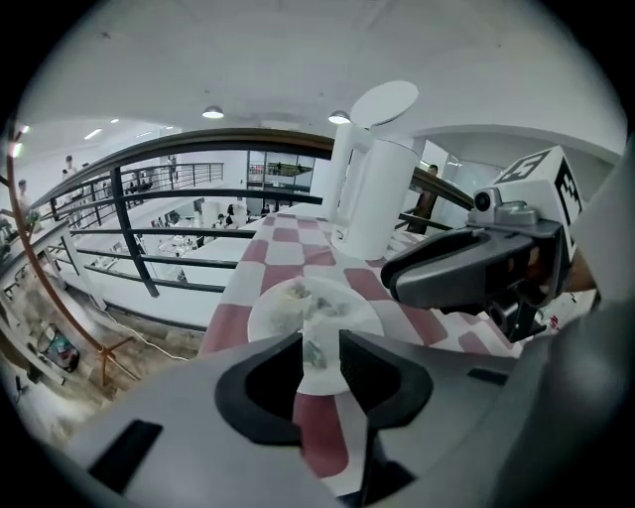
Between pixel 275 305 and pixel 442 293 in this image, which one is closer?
pixel 442 293

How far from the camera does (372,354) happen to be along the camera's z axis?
6.2cm

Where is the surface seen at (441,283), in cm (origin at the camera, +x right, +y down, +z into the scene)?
(6.9, 1.6, 7.1)

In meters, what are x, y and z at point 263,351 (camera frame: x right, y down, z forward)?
(-0.031, 0.054, 0.072)

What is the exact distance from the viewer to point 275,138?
16.70 inches

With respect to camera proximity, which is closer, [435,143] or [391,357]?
[391,357]

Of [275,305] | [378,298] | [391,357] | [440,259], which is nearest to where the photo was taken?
[391,357]

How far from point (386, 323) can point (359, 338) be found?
4.80 inches

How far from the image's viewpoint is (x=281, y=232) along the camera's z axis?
14.60 inches

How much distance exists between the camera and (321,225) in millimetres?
469

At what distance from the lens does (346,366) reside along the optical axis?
0.085 meters

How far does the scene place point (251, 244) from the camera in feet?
0.974

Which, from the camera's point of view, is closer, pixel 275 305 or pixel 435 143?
pixel 275 305

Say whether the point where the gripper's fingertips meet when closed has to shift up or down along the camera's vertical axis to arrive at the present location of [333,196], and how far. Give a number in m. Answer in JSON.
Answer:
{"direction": "up", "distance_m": 0.151}

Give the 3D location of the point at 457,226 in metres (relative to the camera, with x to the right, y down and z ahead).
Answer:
(3.454, -0.722, 2.920)

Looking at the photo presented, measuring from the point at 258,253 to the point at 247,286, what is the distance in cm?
9.1

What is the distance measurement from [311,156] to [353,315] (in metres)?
0.544

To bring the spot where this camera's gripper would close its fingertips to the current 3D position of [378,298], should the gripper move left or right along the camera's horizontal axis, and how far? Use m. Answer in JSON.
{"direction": "right", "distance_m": 0.085}

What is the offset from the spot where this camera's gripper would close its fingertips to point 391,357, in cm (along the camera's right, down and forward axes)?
(2.4, -0.8, -5.5)

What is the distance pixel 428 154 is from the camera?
2.789 metres

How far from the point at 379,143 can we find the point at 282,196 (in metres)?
0.437

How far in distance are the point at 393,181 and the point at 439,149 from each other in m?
4.538

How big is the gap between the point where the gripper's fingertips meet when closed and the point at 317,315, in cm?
5.8

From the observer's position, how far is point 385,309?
20.4cm

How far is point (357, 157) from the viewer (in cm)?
23.7

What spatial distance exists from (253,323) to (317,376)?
0.082 metres

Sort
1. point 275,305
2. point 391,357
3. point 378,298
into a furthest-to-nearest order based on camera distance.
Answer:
1. point 378,298
2. point 275,305
3. point 391,357
